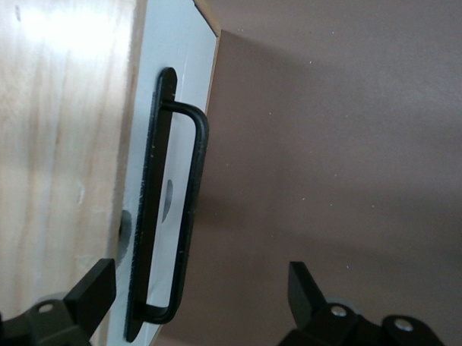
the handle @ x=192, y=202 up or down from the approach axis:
up
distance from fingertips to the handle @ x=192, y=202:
4.9 centimeters
